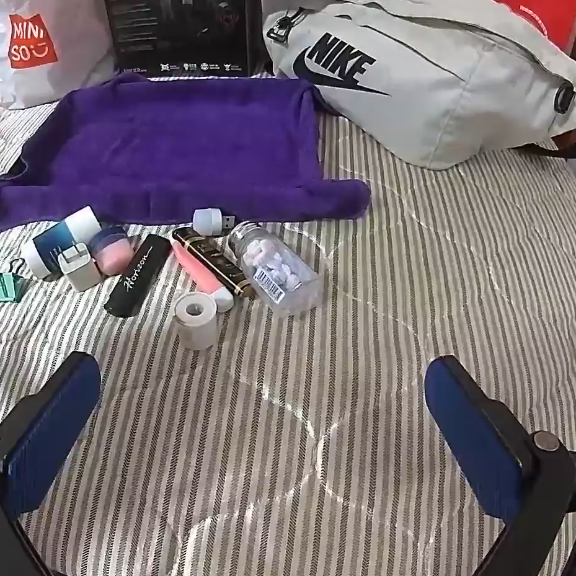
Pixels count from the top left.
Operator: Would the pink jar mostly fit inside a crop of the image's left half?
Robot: yes
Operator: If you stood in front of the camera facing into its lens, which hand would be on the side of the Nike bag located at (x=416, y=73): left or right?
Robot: left
